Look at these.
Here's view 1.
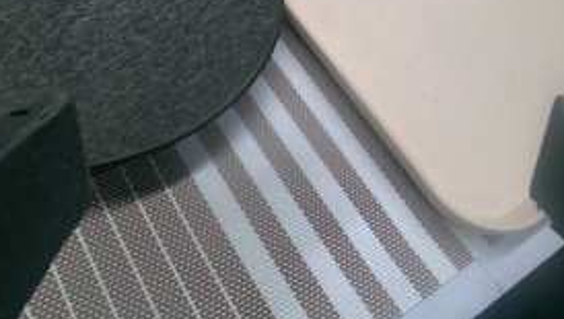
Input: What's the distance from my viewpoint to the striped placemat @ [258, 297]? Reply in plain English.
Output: 0.174 metres or so.
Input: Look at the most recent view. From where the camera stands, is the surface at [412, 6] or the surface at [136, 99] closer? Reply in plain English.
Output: Going with the surface at [136, 99].
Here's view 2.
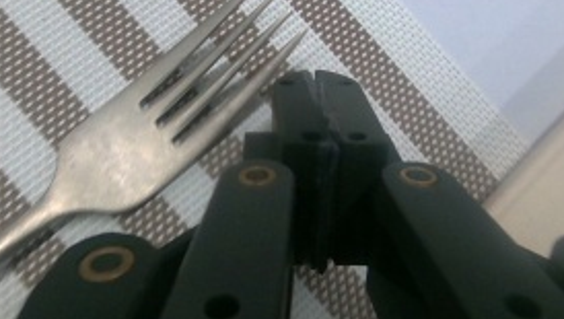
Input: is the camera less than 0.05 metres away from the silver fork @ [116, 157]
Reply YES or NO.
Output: NO
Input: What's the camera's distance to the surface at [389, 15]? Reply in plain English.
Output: 0.121 metres.
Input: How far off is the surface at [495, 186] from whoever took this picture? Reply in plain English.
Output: Estimated at 0.118 metres.
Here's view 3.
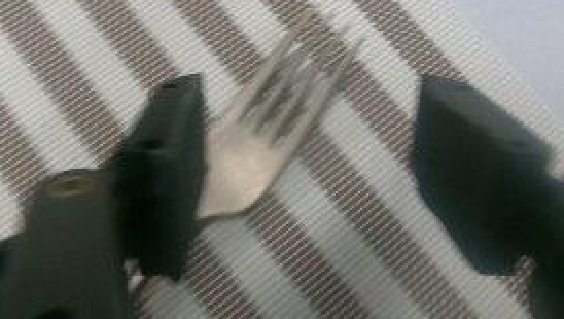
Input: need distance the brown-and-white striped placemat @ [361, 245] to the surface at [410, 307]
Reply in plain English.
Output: approx 0.021 metres
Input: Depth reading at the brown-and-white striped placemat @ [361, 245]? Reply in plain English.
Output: Its depth is about 0.124 metres.
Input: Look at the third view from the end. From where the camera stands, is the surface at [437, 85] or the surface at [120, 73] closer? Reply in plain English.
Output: The surface at [120, 73] is the nearer one.
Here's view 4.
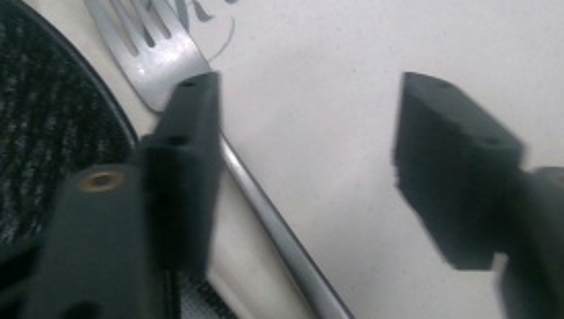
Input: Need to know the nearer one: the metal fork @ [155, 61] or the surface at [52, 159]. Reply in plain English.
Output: The surface at [52, 159], I think.
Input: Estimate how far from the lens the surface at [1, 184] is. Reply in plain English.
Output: Around 0.113 metres.
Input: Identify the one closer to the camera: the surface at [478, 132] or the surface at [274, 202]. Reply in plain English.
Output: The surface at [478, 132], by the look of it.
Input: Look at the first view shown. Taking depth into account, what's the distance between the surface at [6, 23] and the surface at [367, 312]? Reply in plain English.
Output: About 0.203 metres, straight-line.
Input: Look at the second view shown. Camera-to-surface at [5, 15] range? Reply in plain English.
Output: I'd estimate 0.105 metres.
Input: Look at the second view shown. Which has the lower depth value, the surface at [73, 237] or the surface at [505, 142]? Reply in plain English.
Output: It's the surface at [73, 237].
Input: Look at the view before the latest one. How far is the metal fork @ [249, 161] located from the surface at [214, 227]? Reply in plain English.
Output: Just about 0.021 metres.
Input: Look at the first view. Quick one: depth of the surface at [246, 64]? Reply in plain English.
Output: 0.198 metres or so.
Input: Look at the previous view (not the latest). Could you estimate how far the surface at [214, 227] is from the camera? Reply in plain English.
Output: Roughly 0.123 metres.
